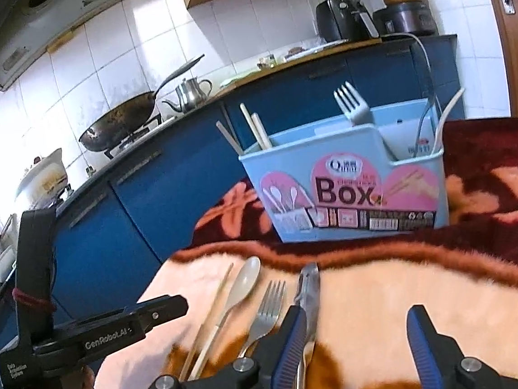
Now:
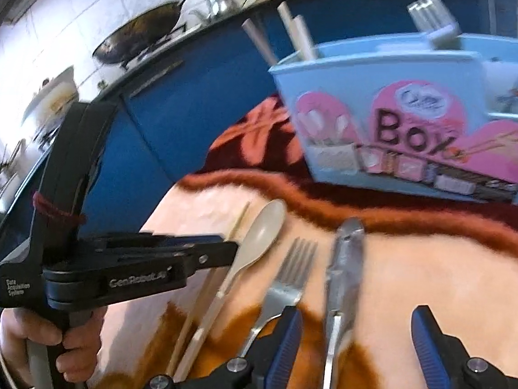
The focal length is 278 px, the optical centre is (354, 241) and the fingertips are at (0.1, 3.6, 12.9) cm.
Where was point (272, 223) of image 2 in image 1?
[251, 273]
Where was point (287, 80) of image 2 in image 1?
[252, 166]
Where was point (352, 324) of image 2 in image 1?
[315, 332]
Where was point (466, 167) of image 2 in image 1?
[386, 208]
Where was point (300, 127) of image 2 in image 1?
[265, 201]
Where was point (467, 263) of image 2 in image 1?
[396, 276]
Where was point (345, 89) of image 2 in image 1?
[292, 167]
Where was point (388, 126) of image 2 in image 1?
[325, 189]
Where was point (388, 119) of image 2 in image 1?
[324, 184]
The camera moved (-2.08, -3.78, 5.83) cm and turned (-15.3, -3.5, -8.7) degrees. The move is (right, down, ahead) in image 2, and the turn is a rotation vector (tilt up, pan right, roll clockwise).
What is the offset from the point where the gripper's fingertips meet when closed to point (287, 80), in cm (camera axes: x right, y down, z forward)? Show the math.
Match in image 1: (252, 166)
Lens distortion: too large to triangulate
Estimated depth ≈ 16.7 cm
Right of the camera ≈ -4.7 cm
Down from the camera ≈ -11.3 cm
Offset = (right, down, depth) - fingertips = (-4.7, -11.3, 16.7) - (0.1, 3.6, 12.9) = (-4.8, -14.9, 3.8) cm
Between the fingers? no
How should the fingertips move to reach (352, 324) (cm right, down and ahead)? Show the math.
Match in image 1: (315, 332)
Lens distortion: small
With the camera's turn undone = (315, 332) rotated by (15.3, 3.5, 8.7) degrees = (326, 249)
Shift in y = 249 - 324 = -75 px
Pixels from centre = 249 - 241 = 8 px
Depth = (focal length * move down - pixels from centre * move ahead) / shift = (278 * (-3.78) - 8 * 5.83) / (-75) = (-1050.84 - 46.64) / (-75) = -1097.48 / (-75) = 14.6 cm
Right of the camera = (x - centre x) * depth / focal length = (352 - 354) * 14.6 / 278 = -0.1 cm
Down from the camera = (y - centre y) * depth / focal length = (324 - 241) * 14.6 / 278 = 4.4 cm
Offset = (right, down, depth) - fingertips = (-0.1, 4.4, 14.6) - (0.1, 3.6, 12.9) = (-0.2, 0.8, 1.7) cm
Between the fingers? maybe
